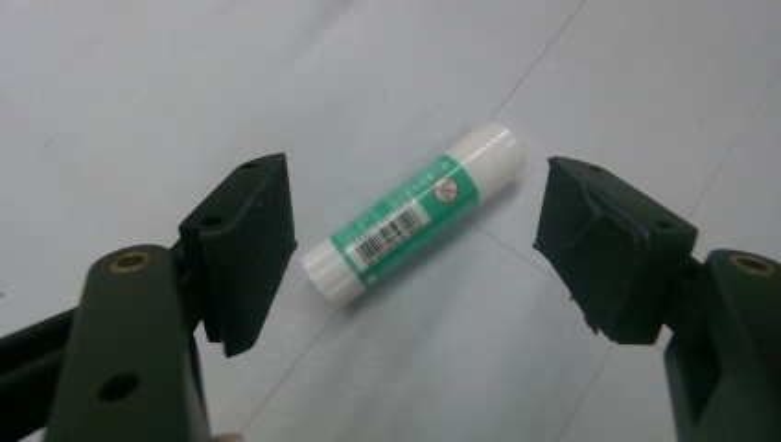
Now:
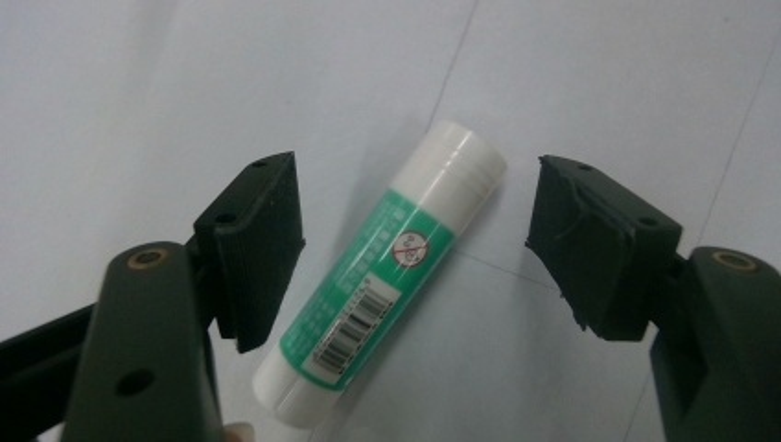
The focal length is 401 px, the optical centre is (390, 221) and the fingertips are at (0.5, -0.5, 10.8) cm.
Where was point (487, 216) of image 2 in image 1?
[502, 203]
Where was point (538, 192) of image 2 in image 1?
[547, 193]
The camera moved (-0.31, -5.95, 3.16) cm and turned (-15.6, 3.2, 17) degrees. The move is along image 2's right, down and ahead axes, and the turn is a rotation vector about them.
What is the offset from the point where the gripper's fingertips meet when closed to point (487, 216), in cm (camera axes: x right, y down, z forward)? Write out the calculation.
Same point in image 1: (502, 203)
Lens distortion: small
Corrected for the turn = (502, 203) rotated by (15.6, -3.2, -17) degrees = (457, 61)
Shift in y = 61 - 216 = -155 px
Pixels from centre = 61 - 221 = -160 px
Depth = (focal length * move down - pixels from centre * move ahead) / shift = (401 * (-5.95) - (-160) * 3.16) / (-155) = (-2385.95 - (-505.6)) / (-155) = -1880.35 / (-155) = 12.1 cm
Right of the camera = (x - centre x) * depth / focal length = (487 - 390) * 12.1 / 401 = 2.9 cm
Down from the camera = (y - centre y) * depth / focal length = (216 - 221) * 12.1 / 401 = -0.2 cm
From the fingertips = (right, down, depth) - fingertips = (2.9, -0.2, 12.1) - (0.5, -0.5, 10.8) = (2.4, 0.3, 1.3) cm
Between the fingers? maybe
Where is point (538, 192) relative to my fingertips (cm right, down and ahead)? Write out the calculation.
Same point in image 1: (547, 193)
Lens distortion: small
Corrected for the turn = (547, 193) rotated by (15.6, -3.2, -17) degrees = (500, 36)
Shift in y = 36 - 192 = -156 px
Pixels from centre = 36 - 221 = -185 px
Depth = (focal length * move down - pixels from centre * move ahead) / shift = (401 * (-5.95) - (-185) * 3.16) / (-156) = (-2385.95 - (-584.6)) / (-156) = -1801.35 / (-156) = 11.5 cm
Right of the camera = (x - centre x) * depth / focal length = (538 - 390) * 11.5 / 401 = 4.2 cm
Down from the camera = (y - centre y) * depth / focal length = (192 - 221) * 11.5 / 401 = -0.8 cm
From the fingertips = (right, down, depth) - fingertips = (4.2, -0.8, 11.5) - (0.5, -0.5, 10.8) = (3.7, -0.3, 0.7) cm
Between the fingers? maybe
